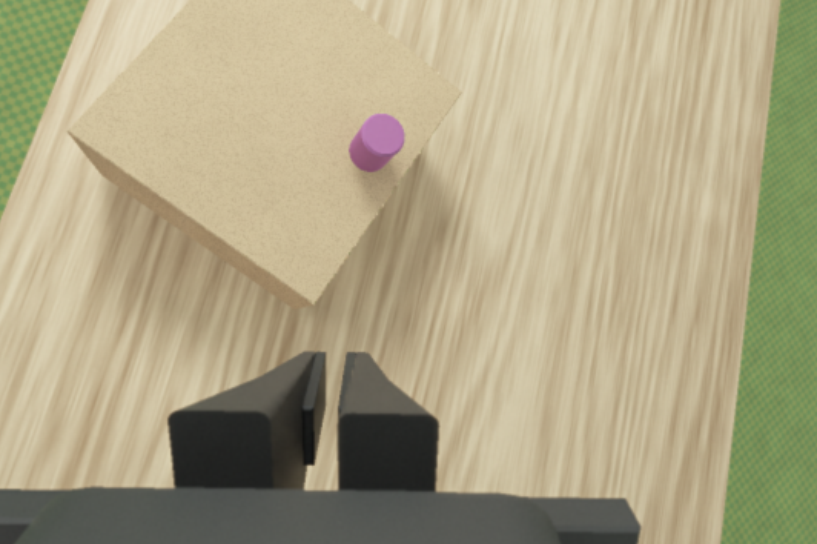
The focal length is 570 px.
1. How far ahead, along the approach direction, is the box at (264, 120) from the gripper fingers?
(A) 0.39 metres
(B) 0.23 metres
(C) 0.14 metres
(B) 0.23 metres
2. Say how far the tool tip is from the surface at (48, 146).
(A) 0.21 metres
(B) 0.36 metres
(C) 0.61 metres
(B) 0.36 metres
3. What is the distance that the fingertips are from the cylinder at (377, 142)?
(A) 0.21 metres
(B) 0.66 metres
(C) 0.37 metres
(A) 0.21 metres
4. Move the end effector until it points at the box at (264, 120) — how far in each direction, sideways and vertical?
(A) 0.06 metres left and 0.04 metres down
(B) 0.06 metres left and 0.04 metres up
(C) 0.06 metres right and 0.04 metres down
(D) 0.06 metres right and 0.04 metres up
(B) 0.06 metres left and 0.04 metres up
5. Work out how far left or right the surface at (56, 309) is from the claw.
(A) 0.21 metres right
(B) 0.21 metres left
(B) 0.21 metres left
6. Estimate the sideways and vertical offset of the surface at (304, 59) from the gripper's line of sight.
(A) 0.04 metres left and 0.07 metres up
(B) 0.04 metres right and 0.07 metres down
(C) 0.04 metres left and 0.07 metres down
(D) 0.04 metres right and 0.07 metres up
(A) 0.04 metres left and 0.07 metres up
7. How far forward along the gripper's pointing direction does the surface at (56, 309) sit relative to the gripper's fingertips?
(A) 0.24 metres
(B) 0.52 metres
(A) 0.24 metres
